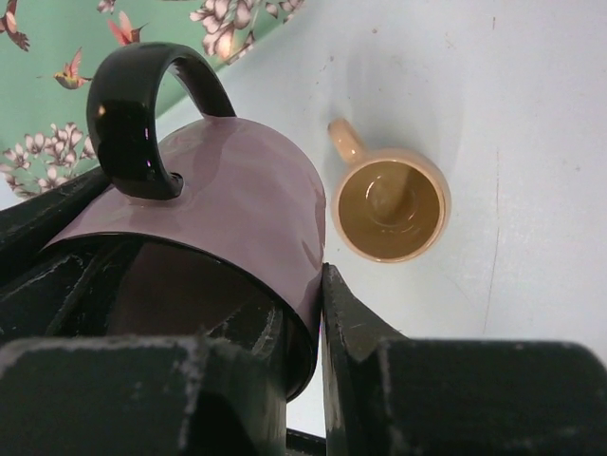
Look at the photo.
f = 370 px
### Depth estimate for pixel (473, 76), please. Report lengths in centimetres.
about 33.7 centimeters

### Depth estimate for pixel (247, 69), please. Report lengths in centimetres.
about 38.6 centimeters

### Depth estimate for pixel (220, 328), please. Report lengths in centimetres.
about 8.5 centimeters

